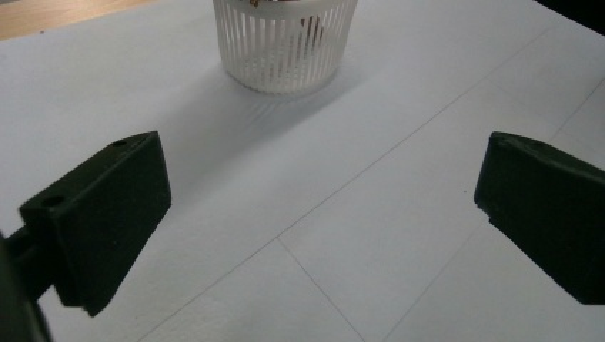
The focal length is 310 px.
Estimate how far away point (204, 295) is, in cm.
19.0
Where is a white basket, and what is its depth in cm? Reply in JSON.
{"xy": [283, 37], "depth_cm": 23.3}
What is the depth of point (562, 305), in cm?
21.7
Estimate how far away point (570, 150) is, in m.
0.30
